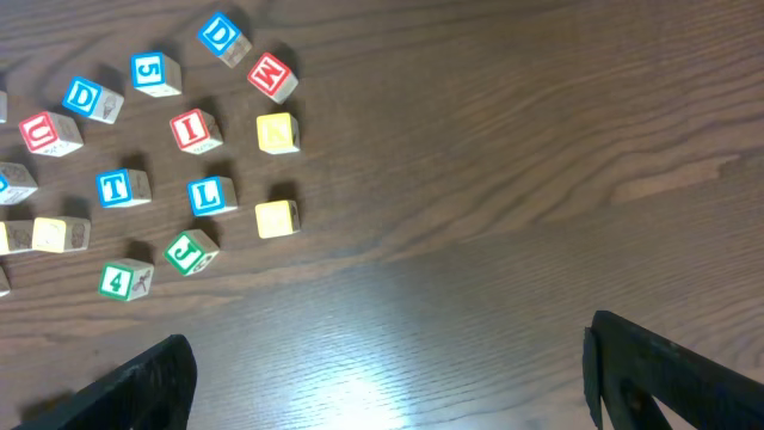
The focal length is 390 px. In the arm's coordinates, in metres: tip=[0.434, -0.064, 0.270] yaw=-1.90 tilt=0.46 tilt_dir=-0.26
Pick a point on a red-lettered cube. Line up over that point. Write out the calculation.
Red-lettered cube: pixel (51, 136)
Where the gripper would land: (389, 259)
Gap right in the image ≈ -0.311 m
Gap up in the image ≈ 0.110 m
Image right, in the arm's axes = (cos(yaw), sin(yaw)) = (cos(-1.90), sin(-1.90)) = (-0.323, -0.946)
Image up, in the arm's axes = (-sin(yaw), cos(yaw)) = (0.946, -0.323)
Move = gap right × image right + gap up × image up = -0.311 × (-0.323, -0.946) + 0.110 × (0.946, -0.323) = (0.205, 0.259) m
New position = tip + move = (0.434, -0.064) + (0.205, 0.259) = (0.639, 0.195) m
Length of the move = √(0.205² + 0.259²) = 0.330 m
Lined up before the move (within 0.02 m)? 0.330 ≥ 0.02, so no
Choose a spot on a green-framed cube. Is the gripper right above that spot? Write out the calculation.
Green-framed cube: pixel (192, 251)
Where the gripper would land: (389, 259)
Gap right in the image ≈ -0.179 m
Gap up in the image ≈ 0.007 m
Image right, in the arm's axes = (cos(yaw), sin(yaw)) = (cos(-1.90), sin(-1.90)) = (-0.323, -0.946)
Image up, in the arm's axes = (-sin(yaw), cos(yaw)) = (0.946, -0.323)
Move = gap right × image right + gap up × image up = -0.179 × (-0.323, -0.946) + 0.007 × (0.946, -0.323) = (0.064, 0.167) m
New position = tip + move = (0.434, -0.064) + (0.064, 0.167) = (0.498, 0.103) m
Length of the move = √(0.064² + 0.167²) = 0.179 m
Lined up (within 0.02 m)? 0.179 ≥ 0.02, so no
